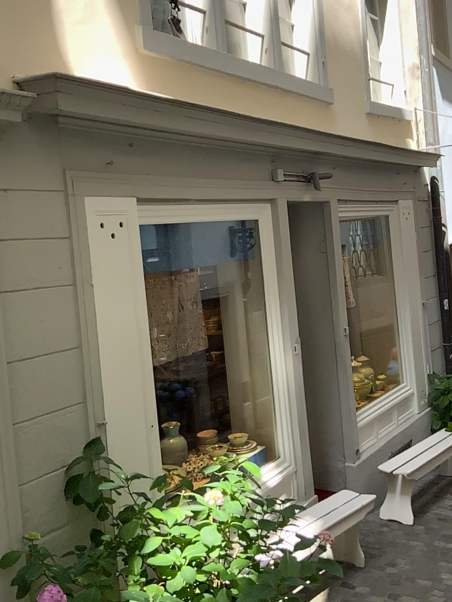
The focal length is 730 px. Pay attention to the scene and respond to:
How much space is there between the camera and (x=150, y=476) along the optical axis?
362 cm

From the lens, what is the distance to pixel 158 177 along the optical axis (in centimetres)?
413

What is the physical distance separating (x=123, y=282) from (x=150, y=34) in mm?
1521

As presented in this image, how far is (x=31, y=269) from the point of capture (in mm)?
3333

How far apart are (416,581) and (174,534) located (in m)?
2.48

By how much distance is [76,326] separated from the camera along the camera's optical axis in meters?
3.59

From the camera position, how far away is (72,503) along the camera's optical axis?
11.4 ft

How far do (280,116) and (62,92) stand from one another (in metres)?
1.94

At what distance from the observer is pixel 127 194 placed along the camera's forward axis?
12.8 ft

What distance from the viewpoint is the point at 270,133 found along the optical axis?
4.70 metres

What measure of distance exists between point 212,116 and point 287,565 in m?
2.48

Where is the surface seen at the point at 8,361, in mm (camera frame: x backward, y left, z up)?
(-3189, 939, -256)

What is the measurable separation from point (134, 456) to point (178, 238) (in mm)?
1399

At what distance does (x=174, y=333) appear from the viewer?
5013 millimetres

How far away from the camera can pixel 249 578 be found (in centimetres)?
296

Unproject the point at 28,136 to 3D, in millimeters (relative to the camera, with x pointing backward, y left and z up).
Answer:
(-3301, 898, 751)

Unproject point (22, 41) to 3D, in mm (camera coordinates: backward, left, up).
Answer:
(-3288, 933, 1188)
